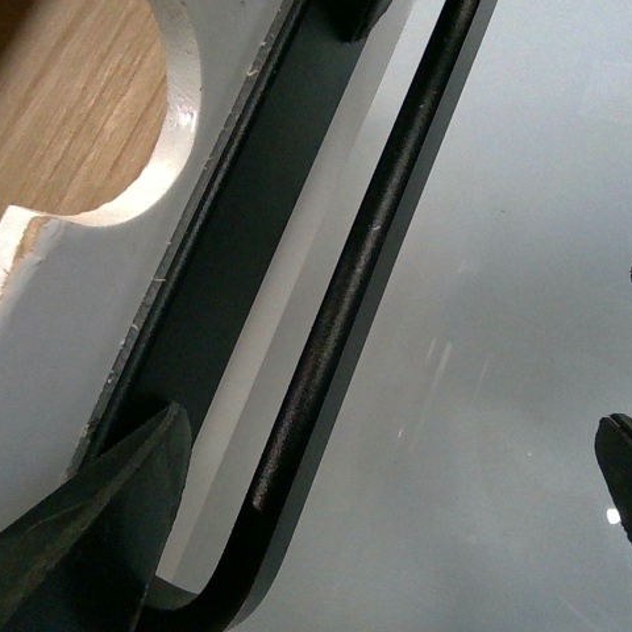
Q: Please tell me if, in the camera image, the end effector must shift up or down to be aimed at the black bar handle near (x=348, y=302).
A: Up.
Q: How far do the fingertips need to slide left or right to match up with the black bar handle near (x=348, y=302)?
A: 0.006 meters to the left.
